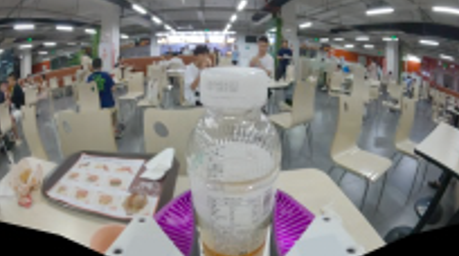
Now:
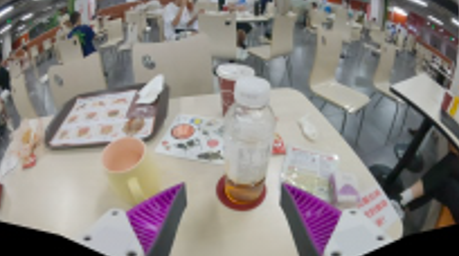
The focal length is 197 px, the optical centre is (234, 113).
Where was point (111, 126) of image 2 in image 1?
[111, 197]
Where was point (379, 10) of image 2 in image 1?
[394, 61]
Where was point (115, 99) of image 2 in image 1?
[120, 167]
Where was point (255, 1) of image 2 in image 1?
[275, 65]
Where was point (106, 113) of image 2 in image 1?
[108, 180]
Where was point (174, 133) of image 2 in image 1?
hidden
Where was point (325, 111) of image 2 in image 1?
[344, 181]
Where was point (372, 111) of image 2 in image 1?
[392, 172]
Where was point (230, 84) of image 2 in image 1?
hidden
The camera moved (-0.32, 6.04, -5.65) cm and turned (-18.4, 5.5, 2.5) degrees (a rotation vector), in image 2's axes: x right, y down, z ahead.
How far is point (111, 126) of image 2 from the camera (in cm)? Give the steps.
In image 1: (111, 197)
Lens distortion: too large to triangulate
Depth ≈ 45.4 cm
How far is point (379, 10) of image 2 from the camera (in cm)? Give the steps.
In image 1: (394, 61)
Lens distortion: too large to triangulate
Depth ≈ 529.1 cm
